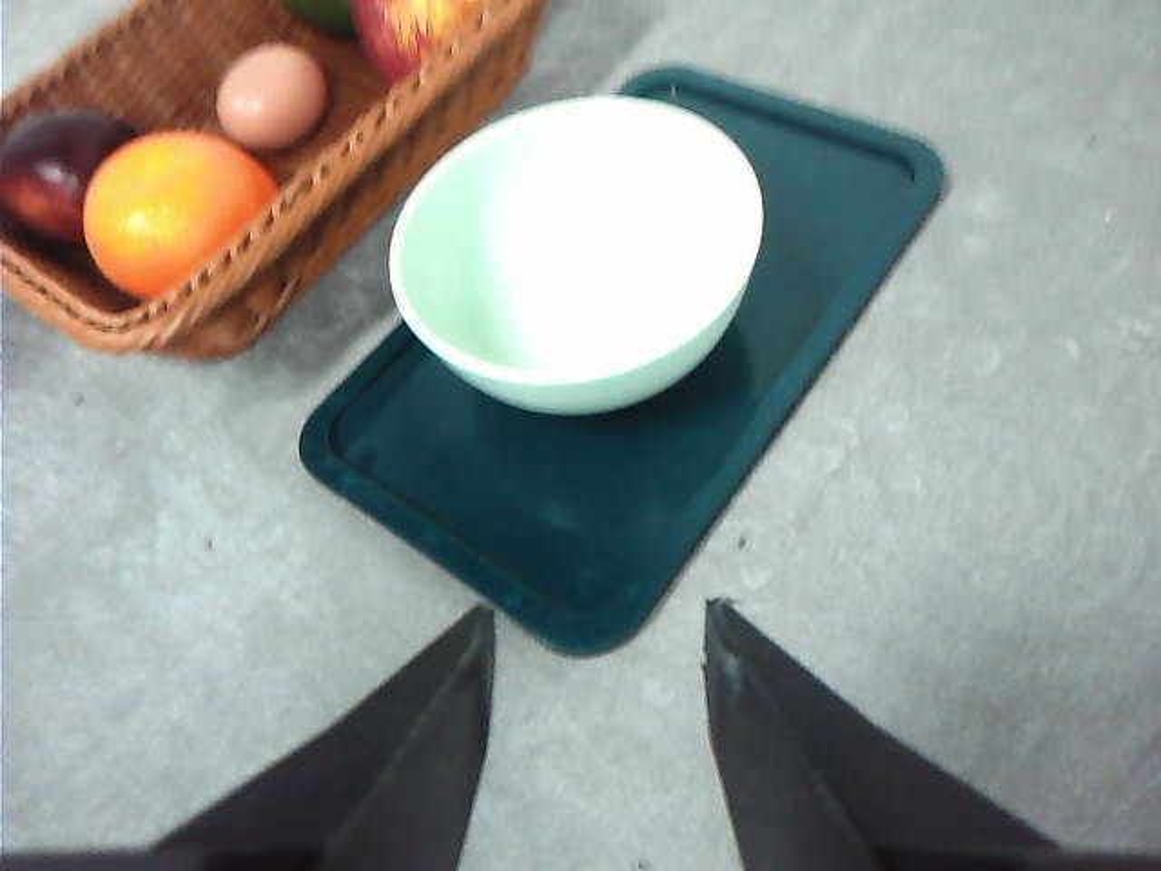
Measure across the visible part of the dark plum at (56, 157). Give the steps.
Physical size ≈ 5.9 cm
Edges: (22, 225), (82, 109)
Size in pixels = √((82 - 22)² + (225 - 109)²) = 131 px
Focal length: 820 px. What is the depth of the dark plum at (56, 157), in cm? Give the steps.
Distance from the camera = focal length · physical size / size in pixels = 820 · 5.9 / 131 = 36.9 cm
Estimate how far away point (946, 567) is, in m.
0.275
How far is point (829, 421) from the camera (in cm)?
30.9
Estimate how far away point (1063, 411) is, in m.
0.297
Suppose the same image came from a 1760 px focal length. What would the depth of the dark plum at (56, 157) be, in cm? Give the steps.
Distance from the camera = focal length · physical size / size in pixels = 1760 · 5.9 / 131 = 79.3 cm
